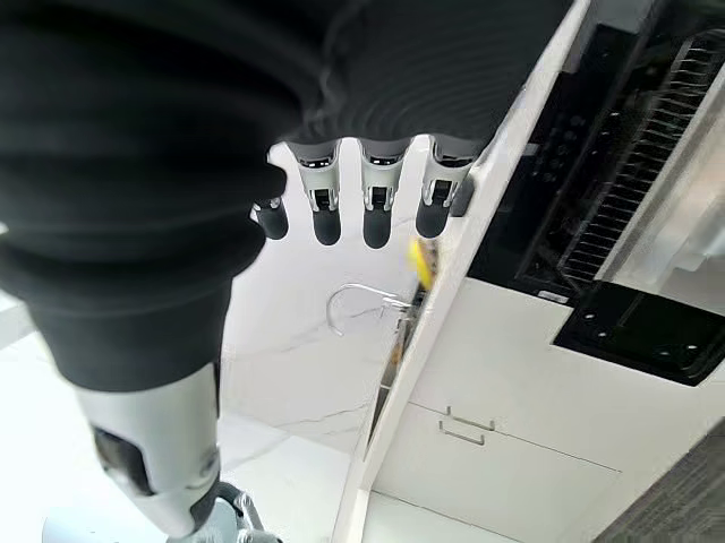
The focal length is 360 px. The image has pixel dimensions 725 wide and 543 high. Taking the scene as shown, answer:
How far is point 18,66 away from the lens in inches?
1.38

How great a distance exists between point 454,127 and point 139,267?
0.228ft

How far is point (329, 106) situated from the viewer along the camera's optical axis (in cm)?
6.6

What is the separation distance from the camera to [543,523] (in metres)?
1.088

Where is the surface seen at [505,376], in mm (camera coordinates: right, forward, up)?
(383, 854, -208)

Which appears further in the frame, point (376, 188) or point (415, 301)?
point (415, 301)

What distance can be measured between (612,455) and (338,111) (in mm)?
1187

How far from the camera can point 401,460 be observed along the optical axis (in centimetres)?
109.6

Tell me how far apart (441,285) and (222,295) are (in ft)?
2.299

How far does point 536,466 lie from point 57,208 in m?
1.210

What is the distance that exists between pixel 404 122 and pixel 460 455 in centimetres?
112.6

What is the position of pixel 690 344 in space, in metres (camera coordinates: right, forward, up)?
(0.460, 0.474, -0.074)

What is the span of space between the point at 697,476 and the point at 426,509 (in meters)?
0.650

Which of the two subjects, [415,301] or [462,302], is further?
[415,301]

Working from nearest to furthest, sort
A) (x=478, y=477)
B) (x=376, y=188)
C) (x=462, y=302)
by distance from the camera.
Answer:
1. (x=376, y=188)
2. (x=462, y=302)
3. (x=478, y=477)

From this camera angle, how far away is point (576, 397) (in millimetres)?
849

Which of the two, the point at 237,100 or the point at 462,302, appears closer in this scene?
the point at 237,100

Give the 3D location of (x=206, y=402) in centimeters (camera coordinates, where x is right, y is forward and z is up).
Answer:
(-2.6, 6.7, -2.1)

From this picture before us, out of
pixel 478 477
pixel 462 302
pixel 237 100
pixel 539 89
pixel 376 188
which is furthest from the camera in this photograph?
pixel 478 477

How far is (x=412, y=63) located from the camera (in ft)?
0.200

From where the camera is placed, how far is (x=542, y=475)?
1.006m

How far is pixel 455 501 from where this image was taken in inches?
42.57

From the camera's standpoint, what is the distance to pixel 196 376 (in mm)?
62
